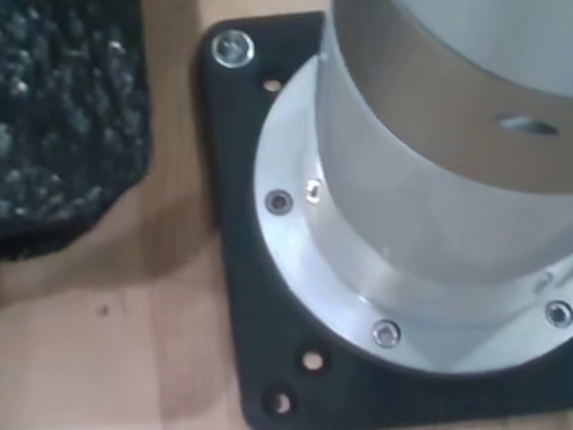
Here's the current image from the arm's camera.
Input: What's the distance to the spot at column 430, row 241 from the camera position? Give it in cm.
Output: About 27.4 cm.
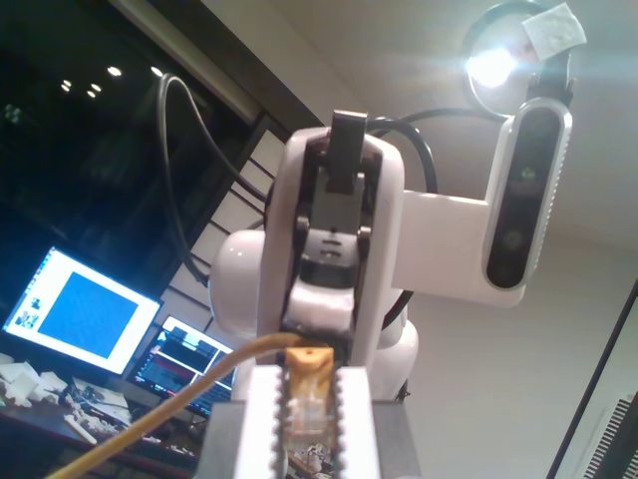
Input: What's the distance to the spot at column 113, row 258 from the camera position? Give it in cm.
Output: About 290.0 cm.
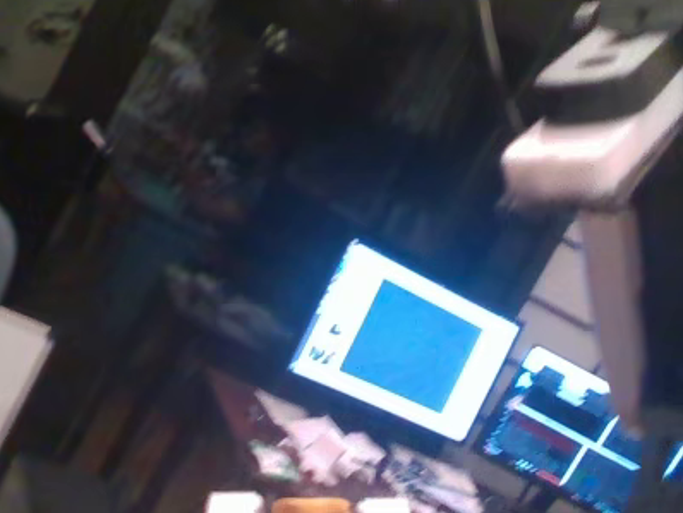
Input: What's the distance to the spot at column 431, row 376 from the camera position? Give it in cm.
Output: About 242.0 cm.
